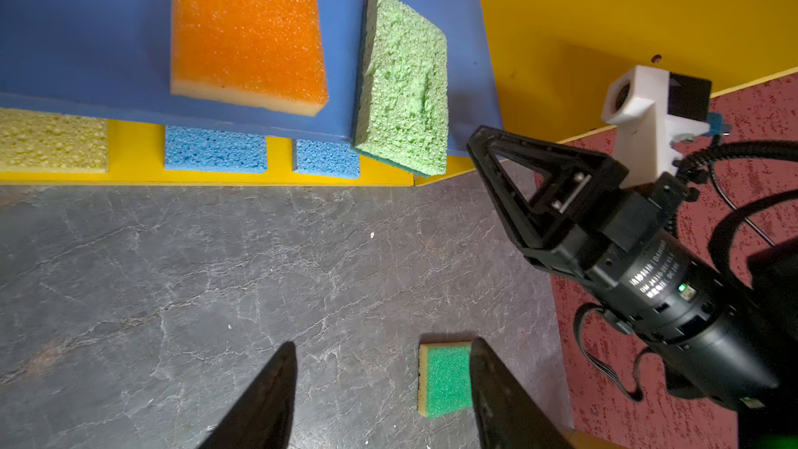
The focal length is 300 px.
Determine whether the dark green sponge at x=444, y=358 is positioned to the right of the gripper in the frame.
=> Yes
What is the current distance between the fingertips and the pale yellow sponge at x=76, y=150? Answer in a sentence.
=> Measured at the fingertips, my distance to the pale yellow sponge at x=76, y=150 is 24.1 centimetres.
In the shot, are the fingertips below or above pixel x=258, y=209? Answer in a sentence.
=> The fingertips appear below pixel x=258, y=209 in the shot.
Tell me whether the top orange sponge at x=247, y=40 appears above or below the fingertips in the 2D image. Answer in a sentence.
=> The top orange sponge at x=247, y=40 appears above the fingertips in the 2D image.
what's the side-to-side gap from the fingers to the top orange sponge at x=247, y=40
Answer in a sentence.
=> To line the gripper up with the top orange sponge at x=247, y=40, it needs to move 6.5 centimetres left.
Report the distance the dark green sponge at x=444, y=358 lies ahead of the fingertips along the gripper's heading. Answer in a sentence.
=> The forward distance from the fingertips along the gripper's pointing direction to the dark green sponge at x=444, y=358 is 18.1 centimetres.
